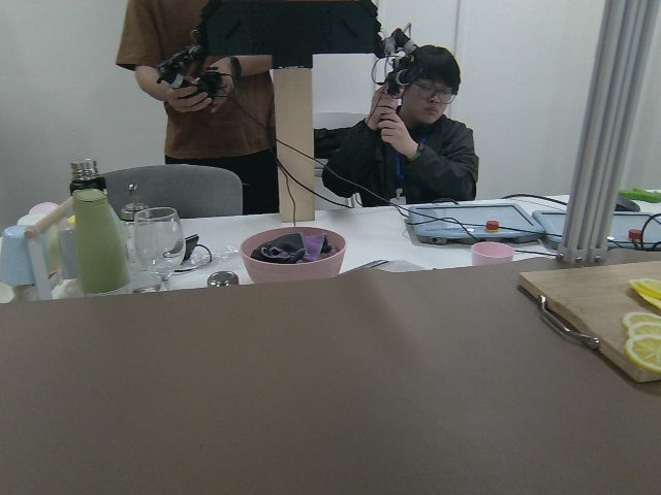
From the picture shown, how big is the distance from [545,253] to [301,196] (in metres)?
0.618

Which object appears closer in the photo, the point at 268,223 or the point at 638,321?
the point at 638,321

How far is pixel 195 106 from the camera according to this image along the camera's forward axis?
134.0 centimetres

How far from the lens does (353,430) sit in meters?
0.432

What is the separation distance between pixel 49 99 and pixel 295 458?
244.5 centimetres

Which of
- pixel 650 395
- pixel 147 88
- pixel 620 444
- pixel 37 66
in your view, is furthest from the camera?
pixel 37 66

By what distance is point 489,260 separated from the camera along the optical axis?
33.36 inches

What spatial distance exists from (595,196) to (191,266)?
767 mm

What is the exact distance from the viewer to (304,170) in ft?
4.151

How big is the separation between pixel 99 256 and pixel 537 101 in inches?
101.72

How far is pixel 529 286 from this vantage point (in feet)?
2.185

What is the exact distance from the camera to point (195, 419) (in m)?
0.450

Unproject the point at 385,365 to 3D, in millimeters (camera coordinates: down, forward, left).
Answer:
(125, 521, -59)

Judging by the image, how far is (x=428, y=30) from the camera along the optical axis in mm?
2427

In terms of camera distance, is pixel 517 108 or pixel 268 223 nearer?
pixel 268 223

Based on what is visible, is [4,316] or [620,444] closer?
[620,444]

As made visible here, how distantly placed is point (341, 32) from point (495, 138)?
178.2 cm

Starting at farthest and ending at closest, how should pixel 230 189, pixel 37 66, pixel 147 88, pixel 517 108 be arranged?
pixel 517 108, pixel 37 66, pixel 147 88, pixel 230 189

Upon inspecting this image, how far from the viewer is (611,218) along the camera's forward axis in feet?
2.417

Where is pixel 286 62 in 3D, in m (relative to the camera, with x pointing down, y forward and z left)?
(-0.460, 1.173, 0.108)

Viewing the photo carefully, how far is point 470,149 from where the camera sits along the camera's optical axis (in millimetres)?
1499

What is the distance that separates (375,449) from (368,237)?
805 millimetres

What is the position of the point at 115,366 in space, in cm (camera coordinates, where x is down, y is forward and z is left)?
(12.8, 52.9, 23.8)
